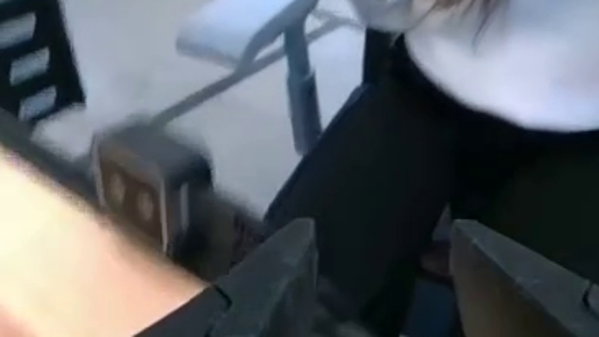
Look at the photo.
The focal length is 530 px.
Query: Say the depth of point (465, 90).
Result: 46.4 cm.
Query: i need the depth for point (481, 282)
Result: 8.6 cm.
Query: Estimate depth: point (449, 5).
Result: 44.0 cm.
